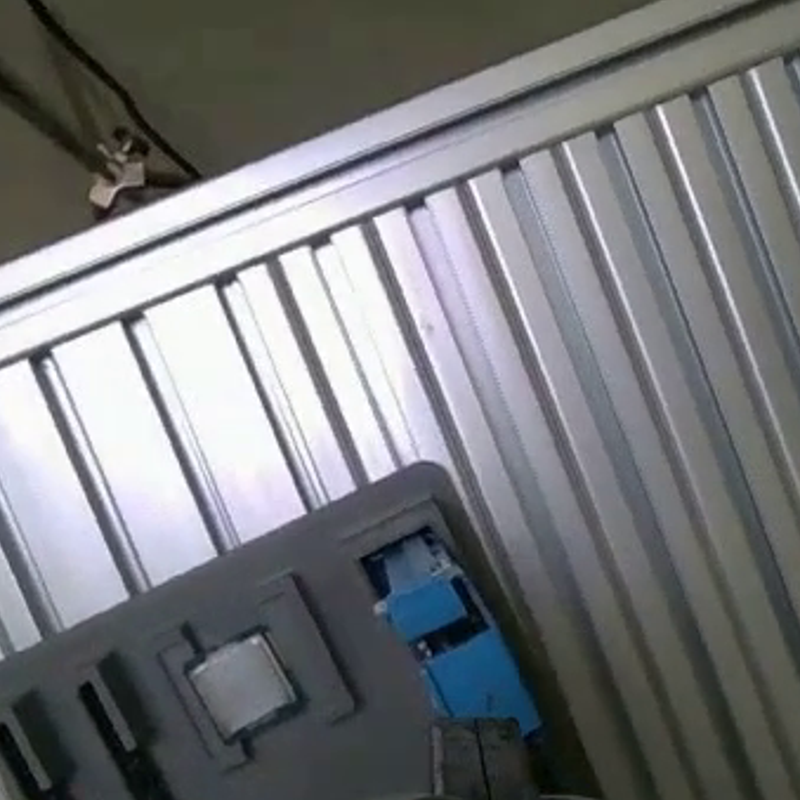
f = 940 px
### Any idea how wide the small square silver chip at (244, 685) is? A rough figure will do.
approximately 3 cm

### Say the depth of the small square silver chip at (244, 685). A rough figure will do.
approximately 36 cm

